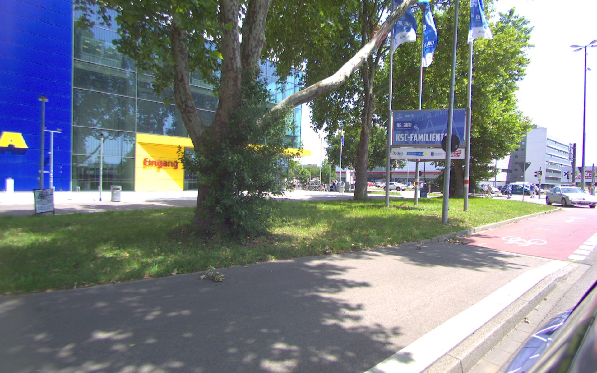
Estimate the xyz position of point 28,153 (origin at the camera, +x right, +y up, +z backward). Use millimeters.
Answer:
(-19868, 2132, -23050)

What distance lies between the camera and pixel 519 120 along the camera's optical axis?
24.6 metres

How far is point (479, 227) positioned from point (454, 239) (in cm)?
235

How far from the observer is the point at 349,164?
5244cm

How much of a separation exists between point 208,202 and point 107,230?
12.6 feet

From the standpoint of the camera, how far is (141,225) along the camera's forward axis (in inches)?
314

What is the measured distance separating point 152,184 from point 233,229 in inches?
1013

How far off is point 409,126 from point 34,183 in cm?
2663

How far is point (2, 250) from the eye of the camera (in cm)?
528

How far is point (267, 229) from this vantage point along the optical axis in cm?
678

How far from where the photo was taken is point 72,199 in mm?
19860

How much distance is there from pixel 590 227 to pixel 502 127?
19068mm

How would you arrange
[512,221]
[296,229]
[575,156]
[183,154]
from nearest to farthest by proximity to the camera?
[183,154]
[296,229]
[512,221]
[575,156]

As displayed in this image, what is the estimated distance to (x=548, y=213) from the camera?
15.0m

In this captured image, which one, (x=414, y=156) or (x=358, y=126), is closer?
(x=414, y=156)

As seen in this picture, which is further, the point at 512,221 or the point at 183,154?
the point at 512,221

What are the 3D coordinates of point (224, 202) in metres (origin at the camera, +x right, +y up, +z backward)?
(-1.19, -0.32, -5.26)

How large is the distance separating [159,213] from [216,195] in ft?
23.2

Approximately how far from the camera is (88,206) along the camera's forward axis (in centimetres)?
1665

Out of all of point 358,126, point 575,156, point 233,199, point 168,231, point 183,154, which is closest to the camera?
point 233,199

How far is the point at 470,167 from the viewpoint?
28.5 metres

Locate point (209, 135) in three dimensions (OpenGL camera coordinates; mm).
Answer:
(-1743, 949, -6353)

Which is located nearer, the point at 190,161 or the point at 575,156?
the point at 190,161
